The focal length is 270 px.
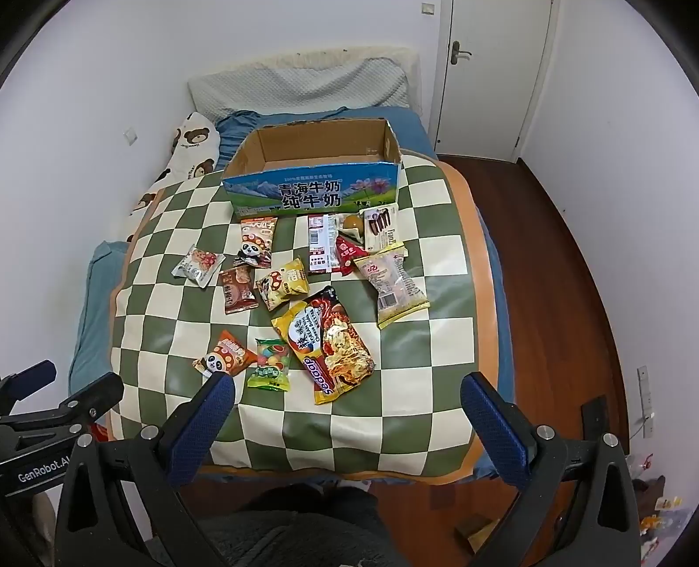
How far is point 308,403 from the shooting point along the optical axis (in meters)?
0.387

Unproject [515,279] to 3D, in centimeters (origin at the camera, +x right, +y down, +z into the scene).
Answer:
(94.4, -3.2, 134.0)

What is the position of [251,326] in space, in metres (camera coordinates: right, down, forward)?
(-0.175, 0.076, 0.457)

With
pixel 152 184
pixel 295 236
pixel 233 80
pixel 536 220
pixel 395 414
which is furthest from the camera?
pixel 536 220

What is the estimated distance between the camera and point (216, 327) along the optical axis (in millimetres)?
449

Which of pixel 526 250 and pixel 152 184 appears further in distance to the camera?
pixel 526 250

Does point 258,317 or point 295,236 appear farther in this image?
point 295,236

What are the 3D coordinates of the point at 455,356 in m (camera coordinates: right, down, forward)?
(0.166, 0.113, 0.393)

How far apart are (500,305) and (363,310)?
26.5cm

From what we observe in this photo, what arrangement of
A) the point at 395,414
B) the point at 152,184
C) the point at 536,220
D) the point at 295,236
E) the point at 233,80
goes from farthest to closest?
the point at 536,220, the point at 233,80, the point at 152,184, the point at 295,236, the point at 395,414

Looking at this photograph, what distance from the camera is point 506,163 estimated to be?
1.970 meters

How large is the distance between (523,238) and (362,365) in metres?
1.646

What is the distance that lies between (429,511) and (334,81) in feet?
7.723

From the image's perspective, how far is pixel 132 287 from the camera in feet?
1.559

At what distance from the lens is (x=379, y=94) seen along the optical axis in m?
1.471

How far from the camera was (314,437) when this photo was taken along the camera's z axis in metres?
0.369

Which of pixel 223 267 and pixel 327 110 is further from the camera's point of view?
pixel 327 110

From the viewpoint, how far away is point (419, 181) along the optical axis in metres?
0.541

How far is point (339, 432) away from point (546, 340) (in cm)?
131.1

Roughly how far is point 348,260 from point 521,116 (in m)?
2.244

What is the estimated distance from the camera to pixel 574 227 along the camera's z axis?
4.655ft

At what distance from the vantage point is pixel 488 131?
5.777ft

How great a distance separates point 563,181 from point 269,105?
7.117 ft
